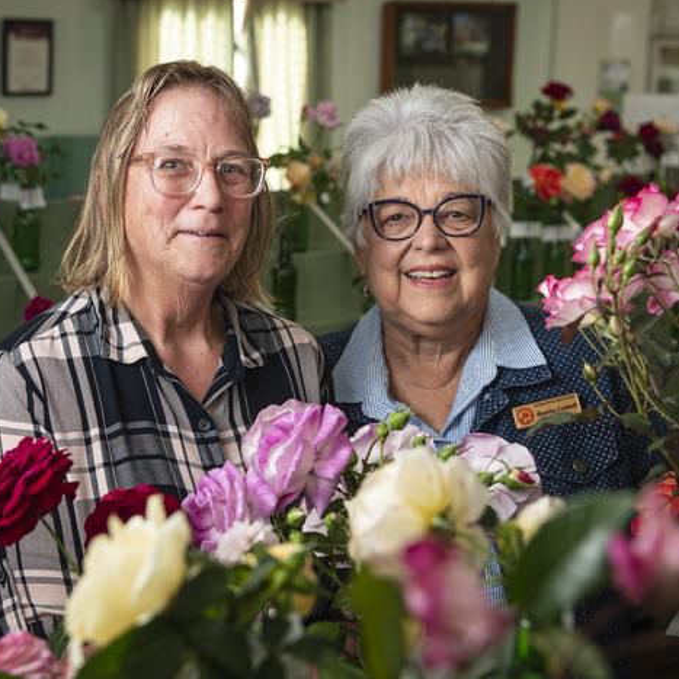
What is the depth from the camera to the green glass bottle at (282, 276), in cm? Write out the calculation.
Edge pixels: (286, 235), (282, 315)
True span across the line of sight ≈ 23.8 cm
Span in the image = √((286 - 282)² + (315 - 235)²) = 80 px
Focal length ≈ 1300 px
Distance = focal length · true span / span in the image = 1300 · 23.8 / 80 = 386.8 cm
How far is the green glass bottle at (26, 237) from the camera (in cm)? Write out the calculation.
Edge pixels: (28, 209), (27, 271)
True span across the line of sight ≈ 18.3 cm
Span in the image = √((28 - 27)² + (271 - 209)²) = 62 px
Distance = focal length · true span / span in the image = 1300 · 18.3 / 62 = 383.7 cm
